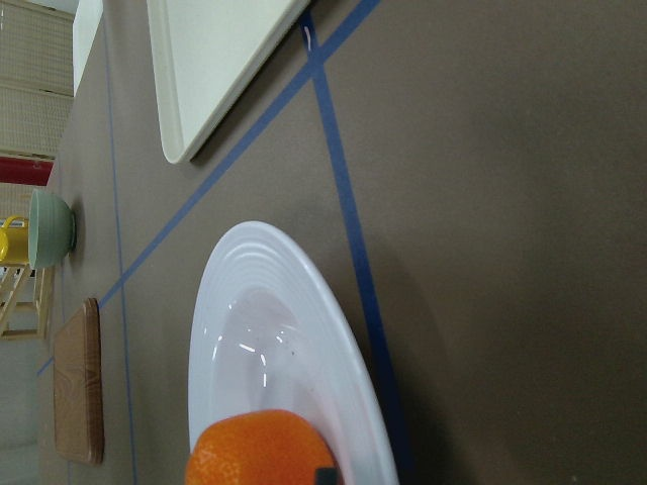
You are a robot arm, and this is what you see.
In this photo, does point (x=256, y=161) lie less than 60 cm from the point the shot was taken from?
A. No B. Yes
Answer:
B
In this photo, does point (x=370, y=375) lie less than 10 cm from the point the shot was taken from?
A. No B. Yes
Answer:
A
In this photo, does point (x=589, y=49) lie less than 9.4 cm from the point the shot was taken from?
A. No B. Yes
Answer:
A
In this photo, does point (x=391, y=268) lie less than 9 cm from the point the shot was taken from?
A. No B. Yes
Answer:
A
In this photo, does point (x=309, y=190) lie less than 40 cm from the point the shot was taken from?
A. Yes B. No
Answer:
A
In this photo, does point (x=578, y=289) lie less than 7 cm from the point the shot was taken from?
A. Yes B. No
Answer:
B
